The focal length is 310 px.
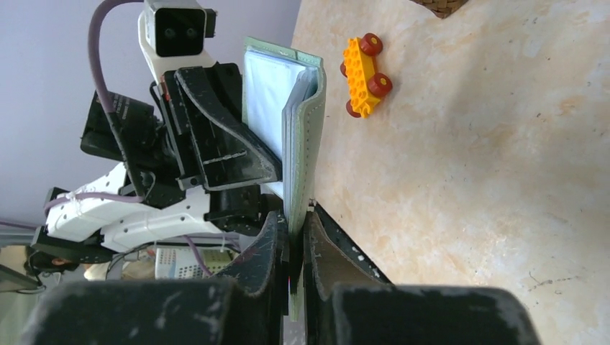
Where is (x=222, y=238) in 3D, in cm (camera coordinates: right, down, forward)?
(-23.2, 18.1, 87.4)

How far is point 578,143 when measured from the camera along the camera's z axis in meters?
0.198

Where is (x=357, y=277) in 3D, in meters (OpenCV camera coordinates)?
(0.012, 0.024, 0.074)

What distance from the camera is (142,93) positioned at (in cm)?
66.9

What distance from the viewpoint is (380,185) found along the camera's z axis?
369 millimetres

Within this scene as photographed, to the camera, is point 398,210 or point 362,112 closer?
point 398,210

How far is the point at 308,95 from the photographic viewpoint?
0.415 ft

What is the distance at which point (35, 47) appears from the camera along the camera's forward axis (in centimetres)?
57.6

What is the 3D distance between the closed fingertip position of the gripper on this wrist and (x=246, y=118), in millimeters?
106

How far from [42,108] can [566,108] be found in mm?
814

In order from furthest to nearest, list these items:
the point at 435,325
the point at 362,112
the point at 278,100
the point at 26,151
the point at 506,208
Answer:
the point at 26,151, the point at 362,112, the point at 506,208, the point at 278,100, the point at 435,325

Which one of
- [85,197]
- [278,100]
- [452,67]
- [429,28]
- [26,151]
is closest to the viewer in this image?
[278,100]

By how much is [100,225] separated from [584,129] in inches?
21.45

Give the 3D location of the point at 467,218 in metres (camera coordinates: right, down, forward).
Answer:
(0.138, 0.038, 0.263)

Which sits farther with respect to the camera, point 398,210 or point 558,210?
point 398,210

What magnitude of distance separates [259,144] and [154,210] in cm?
34.2

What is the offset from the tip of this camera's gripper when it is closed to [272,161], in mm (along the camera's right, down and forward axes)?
(-17, -29, 56)

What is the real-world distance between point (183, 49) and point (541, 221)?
0.995 ft

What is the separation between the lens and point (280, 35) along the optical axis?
0.726 meters

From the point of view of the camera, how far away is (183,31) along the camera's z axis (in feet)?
0.828

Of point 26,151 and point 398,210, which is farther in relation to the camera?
point 26,151

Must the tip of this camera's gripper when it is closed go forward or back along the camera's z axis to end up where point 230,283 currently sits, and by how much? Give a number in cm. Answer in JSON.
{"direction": "back", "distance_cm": 11.4}

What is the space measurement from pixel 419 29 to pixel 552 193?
22.0 cm

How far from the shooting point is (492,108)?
25.3cm

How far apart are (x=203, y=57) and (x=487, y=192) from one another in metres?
0.267

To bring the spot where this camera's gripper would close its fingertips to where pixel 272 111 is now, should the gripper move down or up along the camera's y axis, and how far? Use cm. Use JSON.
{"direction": "up", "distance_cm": 6.1}

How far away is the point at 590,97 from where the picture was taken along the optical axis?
195 millimetres
